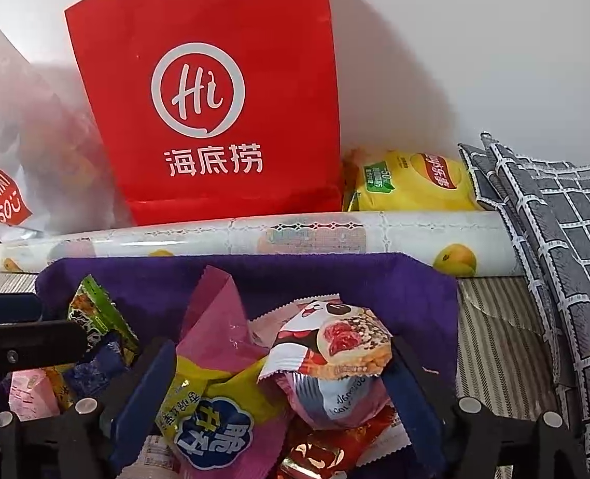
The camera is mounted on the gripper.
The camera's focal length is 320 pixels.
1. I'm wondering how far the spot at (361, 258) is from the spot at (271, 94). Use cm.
A straight line from the spot at (271, 94) to the spot at (361, 258) would be 14.2 centimetres long.
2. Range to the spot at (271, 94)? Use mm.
The camera sees the spot at (271, 94) at a depth of 226 millimetres.
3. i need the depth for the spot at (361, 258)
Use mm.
The depth of the spot at (361, 258) is 234 millimetres.
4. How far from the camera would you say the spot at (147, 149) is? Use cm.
The camera sees the spot at (147, 149) at a depth of 26.9 centimetres.
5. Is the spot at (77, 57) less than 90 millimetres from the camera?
Nope.
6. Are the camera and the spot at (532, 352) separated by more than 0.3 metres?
Nope.
